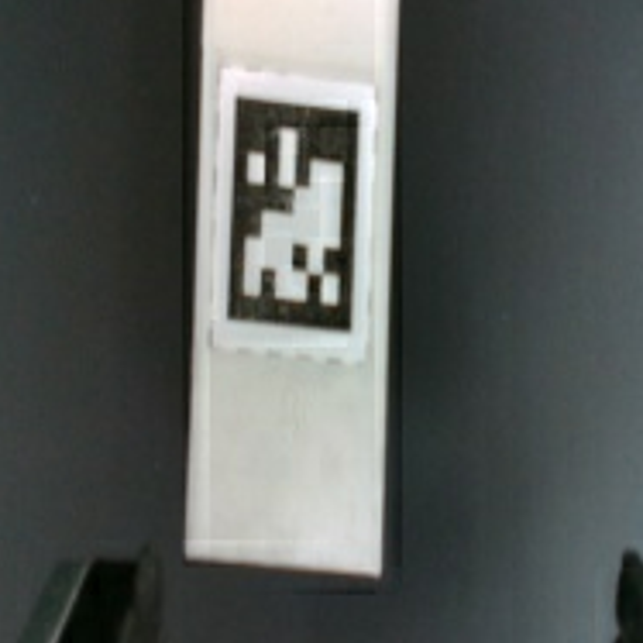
Camera distance of the spot at pixel column 641, row 266? Use cm. Round it.
11 centimetres.
The spot at pixel column 238, row 97 nearer to the lens than the spot at pixel column 15, row 569?
Yes.
What's the distance between the spot at pixel column 410, row 32 and the spot at pixel column 641, row 266? Use cm. Round it.
6 centimetres.
Who's closer to the camera, the spot at pixel column 410, row 32 or the spot at pixel column 208, row 211?
The spot at pixel column 208, row 211.
From the camera, how far is the spot at pixel column 111, row 211? Use cm. Round it.
12 centimetres.
